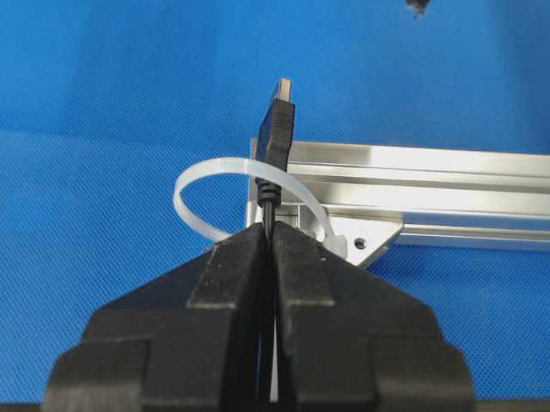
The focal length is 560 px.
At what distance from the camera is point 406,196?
8.01 inches

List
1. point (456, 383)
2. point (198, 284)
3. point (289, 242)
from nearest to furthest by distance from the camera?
point (456, 383) < point (198, 284) < point (289, 242)

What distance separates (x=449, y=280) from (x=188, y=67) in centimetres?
15.3

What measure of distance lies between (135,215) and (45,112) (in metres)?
0.068

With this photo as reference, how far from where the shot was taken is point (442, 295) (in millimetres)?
216

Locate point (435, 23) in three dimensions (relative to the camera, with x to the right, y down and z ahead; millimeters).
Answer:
(86, -100, 293)

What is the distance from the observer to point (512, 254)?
0.226m

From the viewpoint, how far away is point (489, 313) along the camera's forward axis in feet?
0.700

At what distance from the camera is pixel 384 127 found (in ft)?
0.840

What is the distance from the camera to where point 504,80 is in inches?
10.85

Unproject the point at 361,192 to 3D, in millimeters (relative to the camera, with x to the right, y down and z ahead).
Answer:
(33, -8, 204)

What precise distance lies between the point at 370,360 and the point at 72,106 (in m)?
0.212

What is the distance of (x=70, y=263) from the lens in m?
0.213

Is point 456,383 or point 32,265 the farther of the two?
point 32,265

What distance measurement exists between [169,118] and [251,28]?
6.9cm

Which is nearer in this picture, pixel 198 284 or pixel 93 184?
pixel 198 284

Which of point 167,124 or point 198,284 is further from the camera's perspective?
point 167,124

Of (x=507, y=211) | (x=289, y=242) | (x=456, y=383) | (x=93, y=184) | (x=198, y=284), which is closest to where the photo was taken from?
(x=456, y=383)

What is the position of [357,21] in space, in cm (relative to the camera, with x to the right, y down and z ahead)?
(4.5, -10.0, 29.0)

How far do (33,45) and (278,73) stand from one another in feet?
0.388

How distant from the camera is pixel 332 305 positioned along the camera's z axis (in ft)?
0.306

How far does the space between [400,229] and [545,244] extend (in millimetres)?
62

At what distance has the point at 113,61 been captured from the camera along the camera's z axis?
0.871ft
